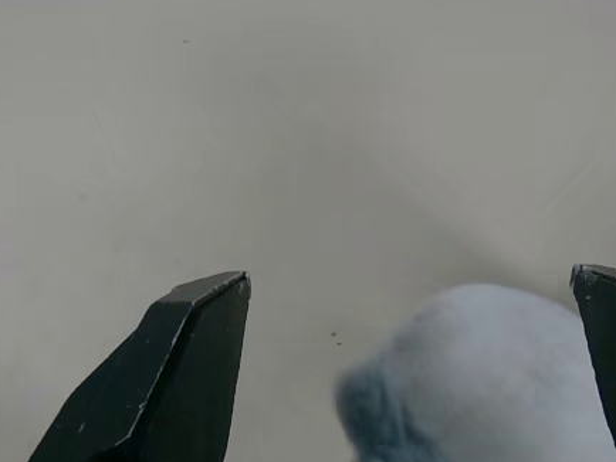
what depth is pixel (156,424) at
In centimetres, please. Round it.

6 cm

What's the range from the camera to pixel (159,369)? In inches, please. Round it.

3 in

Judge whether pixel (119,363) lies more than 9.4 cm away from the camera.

No

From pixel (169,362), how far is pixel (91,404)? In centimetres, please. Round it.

1 cm

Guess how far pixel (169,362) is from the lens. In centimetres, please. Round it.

7 cm

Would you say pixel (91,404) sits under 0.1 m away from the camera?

Yes

